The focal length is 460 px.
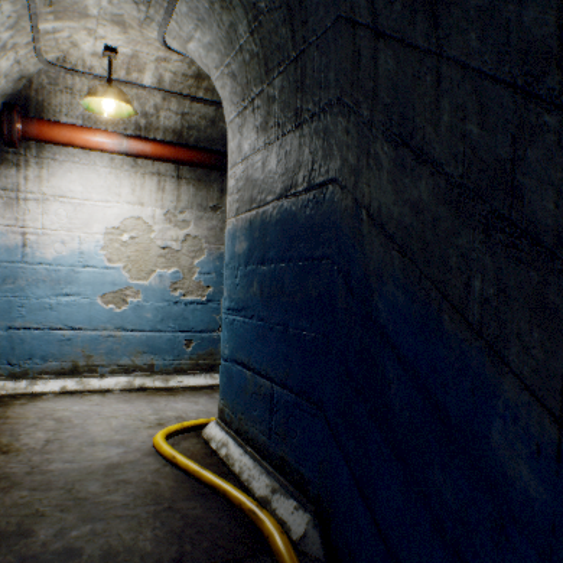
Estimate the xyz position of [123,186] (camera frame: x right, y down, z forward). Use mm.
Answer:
(-1618, -946, 4820)

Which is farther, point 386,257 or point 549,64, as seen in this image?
point 386,257

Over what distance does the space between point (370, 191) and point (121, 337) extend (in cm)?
376

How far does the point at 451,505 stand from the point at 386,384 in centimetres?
43

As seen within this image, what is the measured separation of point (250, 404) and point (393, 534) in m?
1.36

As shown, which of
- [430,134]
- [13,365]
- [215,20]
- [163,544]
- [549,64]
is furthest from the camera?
[13,365]

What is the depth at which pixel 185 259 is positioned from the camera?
5088 mm

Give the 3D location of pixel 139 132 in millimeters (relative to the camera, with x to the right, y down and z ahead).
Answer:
(-1429, -1479, 4776)

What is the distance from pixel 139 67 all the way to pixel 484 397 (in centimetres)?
420

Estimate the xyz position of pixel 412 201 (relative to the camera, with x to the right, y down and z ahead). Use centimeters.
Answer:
(43, -25, 153)

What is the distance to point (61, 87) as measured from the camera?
4.33 meters

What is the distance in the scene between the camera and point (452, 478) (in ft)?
4.21

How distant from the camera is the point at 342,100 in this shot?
1.97m

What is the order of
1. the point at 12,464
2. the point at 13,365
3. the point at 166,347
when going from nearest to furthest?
the point at 12,464 → the point at 13,365 → the point at 166,347

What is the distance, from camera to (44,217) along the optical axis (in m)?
4.52

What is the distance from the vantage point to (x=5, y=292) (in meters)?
4.36

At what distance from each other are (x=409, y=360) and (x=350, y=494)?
25.2 inches

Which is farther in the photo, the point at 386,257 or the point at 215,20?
the point at 215,20

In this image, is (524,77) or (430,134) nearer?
(524,77)

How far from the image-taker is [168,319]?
5001mm

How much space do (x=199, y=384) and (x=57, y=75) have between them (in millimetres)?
3252

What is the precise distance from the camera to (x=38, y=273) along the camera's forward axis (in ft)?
14.7

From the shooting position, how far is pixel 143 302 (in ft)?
16.1
